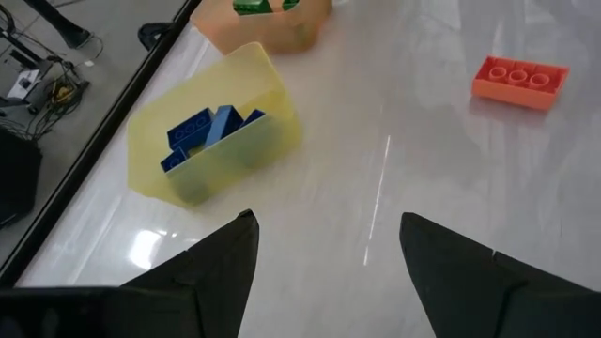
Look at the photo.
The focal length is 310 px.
[request] fingers to the yellow tray at (235,155) how far
(Unit: m) A rough figure will do.
[reply] The gap is 0.22 m.
[request] fingers to the red-orange block at (518,77) how far
(Unit: m) A rough figure will do.
[reply] The gap is 0.26 m.
